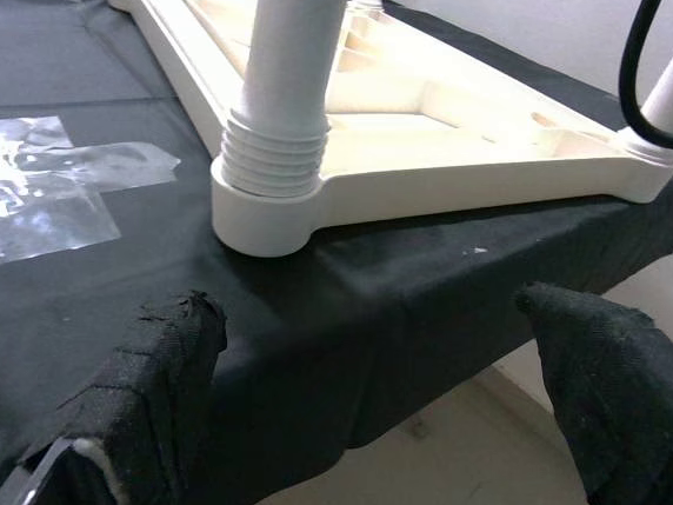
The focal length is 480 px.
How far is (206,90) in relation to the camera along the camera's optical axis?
0.27 meters

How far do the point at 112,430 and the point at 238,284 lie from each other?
6.12 inches

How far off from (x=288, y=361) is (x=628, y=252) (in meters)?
0.38

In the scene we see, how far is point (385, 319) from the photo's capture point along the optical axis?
229 mm

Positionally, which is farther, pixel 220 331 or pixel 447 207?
pixel 447 207

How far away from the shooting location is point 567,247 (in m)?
0.34

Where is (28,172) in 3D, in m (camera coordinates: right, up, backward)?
(-0.151, 0.039, -0.234)

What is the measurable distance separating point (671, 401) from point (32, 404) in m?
0.17

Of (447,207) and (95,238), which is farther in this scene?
(447,207)

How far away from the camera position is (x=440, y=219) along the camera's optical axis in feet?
0.99

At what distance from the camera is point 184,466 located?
0.08 metres

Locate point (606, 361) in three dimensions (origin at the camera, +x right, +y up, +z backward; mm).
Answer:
(43, -18, -75)

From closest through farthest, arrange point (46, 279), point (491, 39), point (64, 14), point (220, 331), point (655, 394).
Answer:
point (655, 394) < point (220, 331) < point (46, 279) < point (64, 14) < point (491, 39)

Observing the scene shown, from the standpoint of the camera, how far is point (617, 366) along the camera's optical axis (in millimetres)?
73

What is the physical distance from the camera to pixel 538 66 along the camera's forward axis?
78.7cm

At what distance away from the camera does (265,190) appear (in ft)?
0.68

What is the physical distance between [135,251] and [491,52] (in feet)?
2.51

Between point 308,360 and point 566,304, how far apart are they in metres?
0.13

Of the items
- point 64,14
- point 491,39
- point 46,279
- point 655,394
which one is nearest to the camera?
point 655,394

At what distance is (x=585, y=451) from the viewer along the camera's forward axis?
7.8cm

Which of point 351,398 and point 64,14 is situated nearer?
point 351,398

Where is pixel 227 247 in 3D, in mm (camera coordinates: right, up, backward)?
(-53, 2, -230)

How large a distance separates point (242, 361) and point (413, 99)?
0.38 metres
